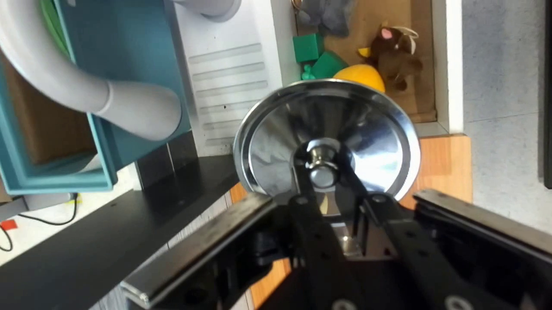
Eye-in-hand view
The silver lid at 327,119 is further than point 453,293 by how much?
~9.3cm

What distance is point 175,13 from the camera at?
~33.4cm

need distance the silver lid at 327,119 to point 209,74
~21.5cm

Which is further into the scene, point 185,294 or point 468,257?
point 468,257

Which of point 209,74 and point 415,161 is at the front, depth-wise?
point 415,161

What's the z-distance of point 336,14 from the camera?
~37.6cm

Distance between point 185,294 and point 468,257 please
~9.1cm

